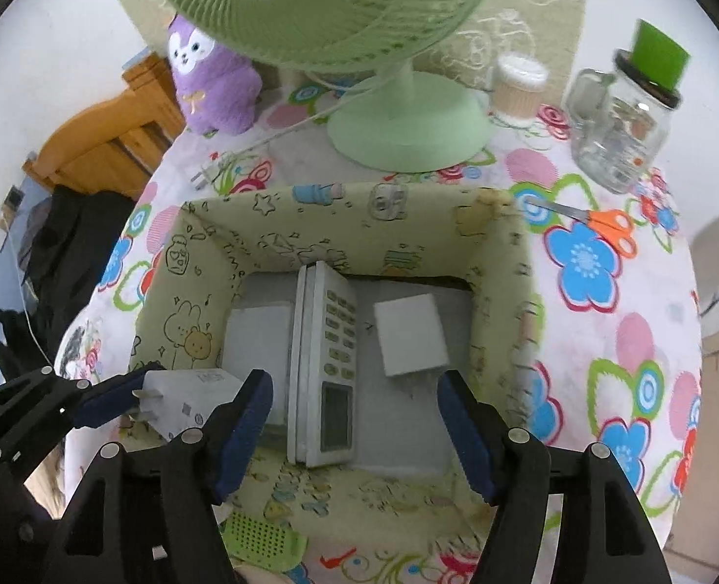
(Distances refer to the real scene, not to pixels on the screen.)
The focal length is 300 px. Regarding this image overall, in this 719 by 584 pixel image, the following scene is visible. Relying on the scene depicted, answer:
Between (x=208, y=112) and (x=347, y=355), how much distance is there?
13.34 inches

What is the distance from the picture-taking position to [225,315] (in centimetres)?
20.3

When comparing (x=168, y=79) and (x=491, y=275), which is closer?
(x=491, y=275)

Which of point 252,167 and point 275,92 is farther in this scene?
point 275,92

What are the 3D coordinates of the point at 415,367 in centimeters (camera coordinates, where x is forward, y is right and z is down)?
(16.8, 3.2, 4.4)

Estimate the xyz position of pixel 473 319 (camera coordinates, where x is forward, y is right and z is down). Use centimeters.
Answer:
(17.5, 7.0, 1.7)

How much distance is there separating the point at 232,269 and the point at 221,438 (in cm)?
15.8

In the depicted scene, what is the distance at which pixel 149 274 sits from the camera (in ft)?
0.906

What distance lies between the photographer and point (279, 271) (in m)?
0.229

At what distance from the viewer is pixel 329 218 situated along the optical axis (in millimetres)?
154

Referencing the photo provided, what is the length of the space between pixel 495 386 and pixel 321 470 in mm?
104

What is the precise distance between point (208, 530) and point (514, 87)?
364 mm

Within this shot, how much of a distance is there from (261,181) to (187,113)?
0.179m

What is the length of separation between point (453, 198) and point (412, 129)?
168 mm

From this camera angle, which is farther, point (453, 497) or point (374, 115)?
point (374, 115)

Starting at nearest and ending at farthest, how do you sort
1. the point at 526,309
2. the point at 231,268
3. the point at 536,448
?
the point at 536,448, the point at 526,309, the point at 231,268

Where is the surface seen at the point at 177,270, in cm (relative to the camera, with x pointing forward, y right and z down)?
(15.7, -10.9, -1.3)

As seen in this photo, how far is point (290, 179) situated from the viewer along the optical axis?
282 millimetres

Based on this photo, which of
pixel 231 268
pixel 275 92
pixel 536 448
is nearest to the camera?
pixel 536 448

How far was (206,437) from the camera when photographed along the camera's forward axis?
0.234ft

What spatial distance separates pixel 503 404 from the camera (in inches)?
4.16

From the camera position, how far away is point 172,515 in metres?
0.042

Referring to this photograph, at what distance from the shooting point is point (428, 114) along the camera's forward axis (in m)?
0.256
